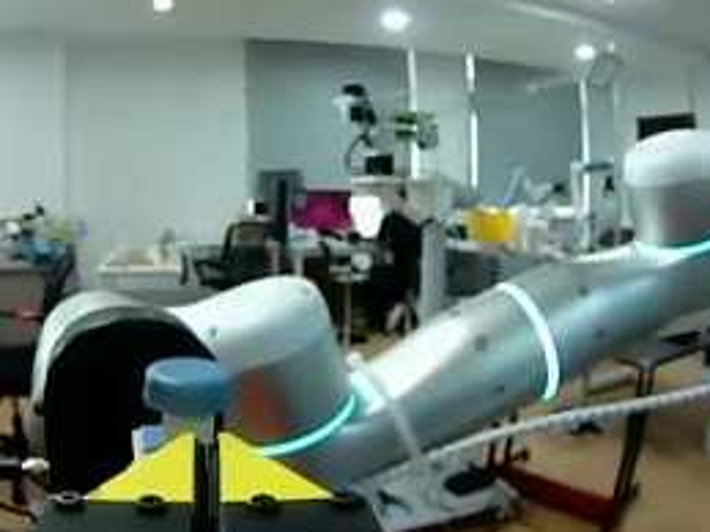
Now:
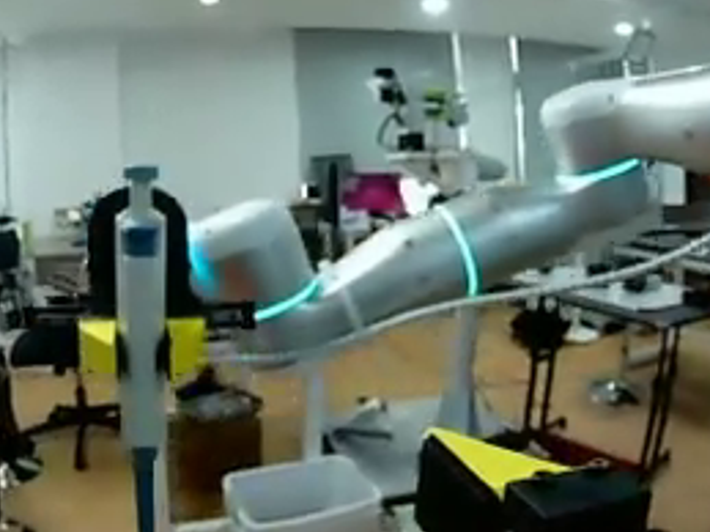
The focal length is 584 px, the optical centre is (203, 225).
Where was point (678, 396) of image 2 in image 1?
[650, 430]
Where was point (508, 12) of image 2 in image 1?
[469, 30]
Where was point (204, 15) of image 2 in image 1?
[156, 20]
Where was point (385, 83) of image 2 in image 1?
[355, 101]
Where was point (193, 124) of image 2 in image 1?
[139, 135]
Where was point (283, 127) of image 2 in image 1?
[231, 140]
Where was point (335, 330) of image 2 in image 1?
[384, 457]
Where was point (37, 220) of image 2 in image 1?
out of view
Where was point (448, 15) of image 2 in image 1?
[407, 31]
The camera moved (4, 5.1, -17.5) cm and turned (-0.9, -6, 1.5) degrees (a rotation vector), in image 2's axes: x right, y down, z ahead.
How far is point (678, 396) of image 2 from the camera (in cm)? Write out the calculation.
Match in image 1: (650, 430)
Lens distortion: too large to triangulate
Estimated depth ≈ 225.3 cm
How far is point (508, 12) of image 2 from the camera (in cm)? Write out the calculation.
Match in image 1: (469, 30)
Lens distortion: too large to triangulate
Estimated depth ≈ 443.6 cm
